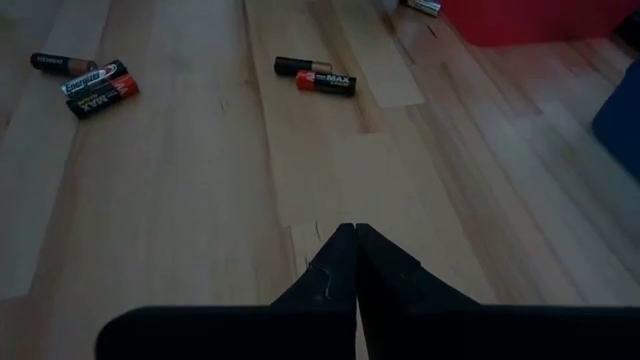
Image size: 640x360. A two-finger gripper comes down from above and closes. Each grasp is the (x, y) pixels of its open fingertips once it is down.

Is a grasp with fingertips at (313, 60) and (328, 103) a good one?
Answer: Yes

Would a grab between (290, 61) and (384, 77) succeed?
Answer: No

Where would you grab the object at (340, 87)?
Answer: [[266, 73], [363, 87]]

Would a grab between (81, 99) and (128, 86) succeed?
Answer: No

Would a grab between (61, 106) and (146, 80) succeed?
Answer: Yes

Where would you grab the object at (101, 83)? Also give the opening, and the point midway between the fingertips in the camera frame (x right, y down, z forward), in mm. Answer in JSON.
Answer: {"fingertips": [[58, 98], [150, 85]], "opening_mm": 67, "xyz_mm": [-172, -71, 254]}

